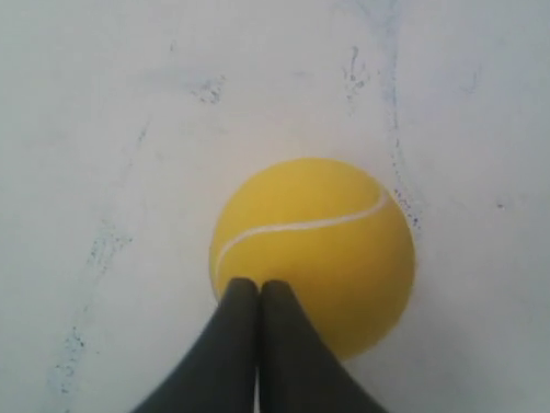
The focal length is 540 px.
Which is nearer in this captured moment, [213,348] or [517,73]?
[213,348]

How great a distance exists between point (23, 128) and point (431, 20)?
140mm

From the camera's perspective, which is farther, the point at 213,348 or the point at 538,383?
the point at 538,383

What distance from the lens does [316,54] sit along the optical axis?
0.18m

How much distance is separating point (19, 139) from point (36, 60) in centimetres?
2.6

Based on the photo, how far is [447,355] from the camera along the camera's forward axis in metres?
0.20

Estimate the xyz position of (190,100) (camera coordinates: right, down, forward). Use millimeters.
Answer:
(-28, -35, 179)

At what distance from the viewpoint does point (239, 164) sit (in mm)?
183

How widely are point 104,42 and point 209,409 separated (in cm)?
13.7

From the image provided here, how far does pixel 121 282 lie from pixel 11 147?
0.06 metres

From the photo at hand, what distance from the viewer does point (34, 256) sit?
180mm

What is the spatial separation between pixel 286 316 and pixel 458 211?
10.3cm

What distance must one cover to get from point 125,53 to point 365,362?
0.440 feet

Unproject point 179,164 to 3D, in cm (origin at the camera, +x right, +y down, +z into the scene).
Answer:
(-3.2, -1.4, 18.1)

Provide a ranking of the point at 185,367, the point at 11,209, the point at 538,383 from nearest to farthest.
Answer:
the point at 185,367, the point at 11,209, the point at 538,383

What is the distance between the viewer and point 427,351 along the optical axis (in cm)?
19.5

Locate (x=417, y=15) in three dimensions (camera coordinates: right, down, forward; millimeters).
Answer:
(48, -64, 183)

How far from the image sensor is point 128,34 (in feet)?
0.58

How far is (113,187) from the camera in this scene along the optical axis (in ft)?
0.59

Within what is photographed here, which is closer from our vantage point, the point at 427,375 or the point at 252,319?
the point at 252,319

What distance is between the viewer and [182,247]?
18.4 cm

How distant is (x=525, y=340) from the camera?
0.647 ft

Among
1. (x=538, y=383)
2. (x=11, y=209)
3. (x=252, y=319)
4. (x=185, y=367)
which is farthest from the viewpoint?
(x=538, y=383)
